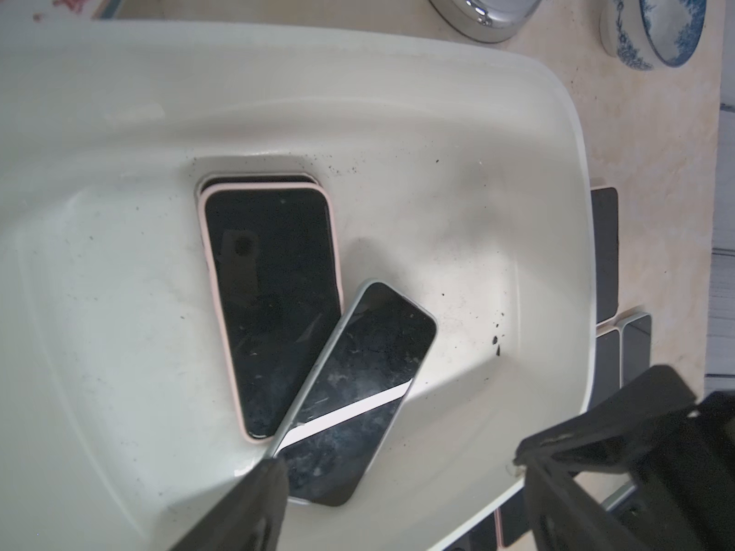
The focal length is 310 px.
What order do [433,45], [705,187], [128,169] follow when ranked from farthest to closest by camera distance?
[705,187], [128,169], [433,45]

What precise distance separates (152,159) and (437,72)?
0.168 meters

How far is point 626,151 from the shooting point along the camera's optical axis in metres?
0.351

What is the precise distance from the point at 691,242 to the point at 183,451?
26.26 inches

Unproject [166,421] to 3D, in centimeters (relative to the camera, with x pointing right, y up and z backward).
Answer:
(-12.1, -8.4, -19.6)

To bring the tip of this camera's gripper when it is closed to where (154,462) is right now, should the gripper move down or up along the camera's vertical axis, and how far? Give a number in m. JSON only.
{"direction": "down", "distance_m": 0.052}

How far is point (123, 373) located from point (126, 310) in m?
0.034

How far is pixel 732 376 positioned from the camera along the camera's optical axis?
488 millimetres

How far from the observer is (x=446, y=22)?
0.252 m

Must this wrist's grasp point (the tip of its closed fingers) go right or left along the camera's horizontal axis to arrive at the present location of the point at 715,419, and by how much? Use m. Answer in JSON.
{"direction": "right", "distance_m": 0.136}

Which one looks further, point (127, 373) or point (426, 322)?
point (426, 322)

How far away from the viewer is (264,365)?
20.8 cm

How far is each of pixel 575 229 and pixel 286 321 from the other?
0.737ft

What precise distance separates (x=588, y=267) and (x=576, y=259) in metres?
0.011

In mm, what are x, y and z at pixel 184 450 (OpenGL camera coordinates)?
(-114, -104, -201)

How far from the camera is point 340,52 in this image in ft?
0.493

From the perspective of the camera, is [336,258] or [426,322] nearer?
[336,258]

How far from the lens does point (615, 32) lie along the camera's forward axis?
0.953 feet

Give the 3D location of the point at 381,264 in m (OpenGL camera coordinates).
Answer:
(0.013, 0.007, -0.244)

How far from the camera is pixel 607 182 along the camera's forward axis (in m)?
0.343

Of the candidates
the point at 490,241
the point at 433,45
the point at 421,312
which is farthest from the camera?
the point at 490,241

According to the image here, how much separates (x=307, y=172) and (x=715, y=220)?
67.9 cm

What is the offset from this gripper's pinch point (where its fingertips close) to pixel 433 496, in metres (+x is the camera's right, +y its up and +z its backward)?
(0.041, -0.101, -0.130)

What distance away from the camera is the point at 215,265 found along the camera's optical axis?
0.192 meters

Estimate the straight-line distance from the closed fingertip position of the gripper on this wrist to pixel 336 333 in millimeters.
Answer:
137

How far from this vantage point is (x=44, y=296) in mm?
175

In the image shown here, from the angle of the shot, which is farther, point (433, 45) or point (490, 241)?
point (490, 241)
